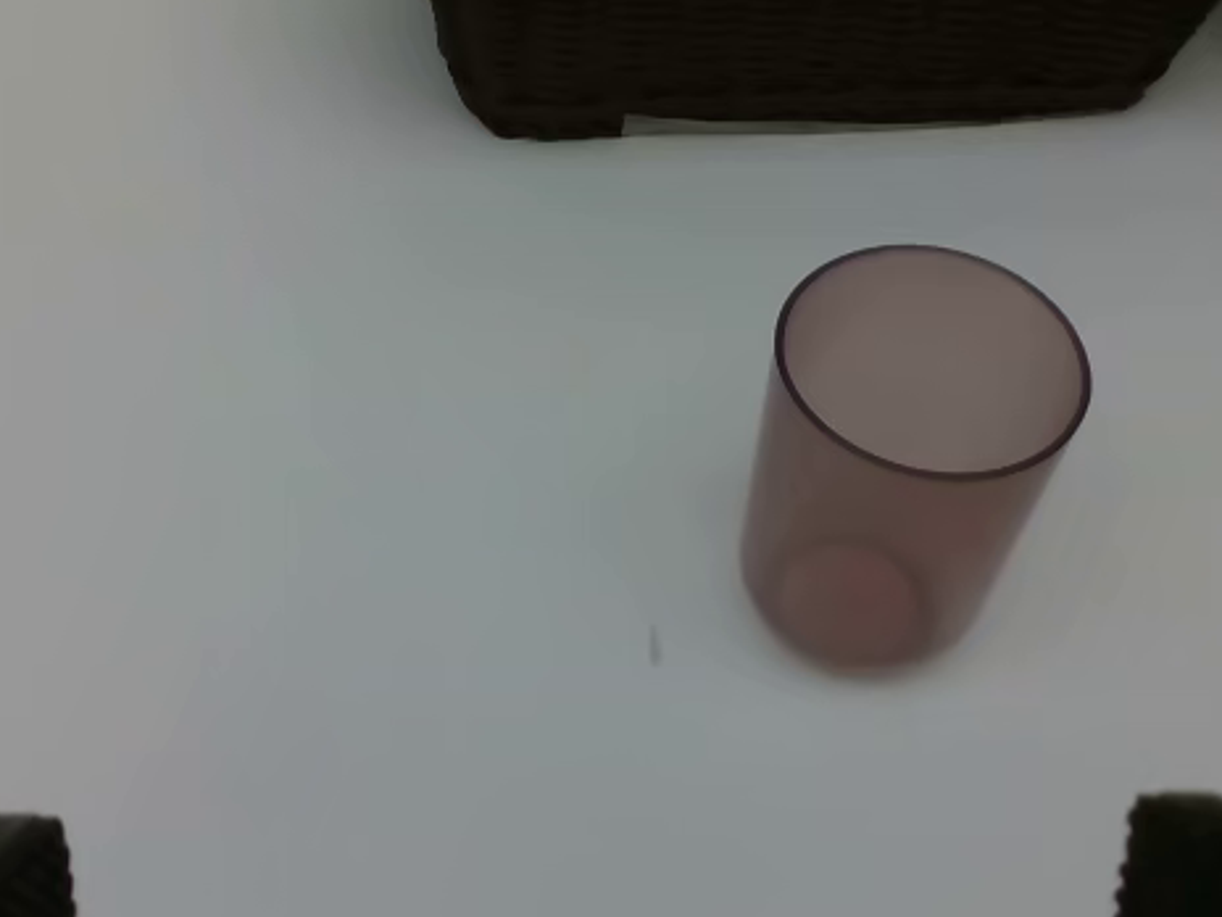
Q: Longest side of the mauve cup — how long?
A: around 0.104 m
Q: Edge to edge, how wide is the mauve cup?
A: About 0.062 m, judging by the image.
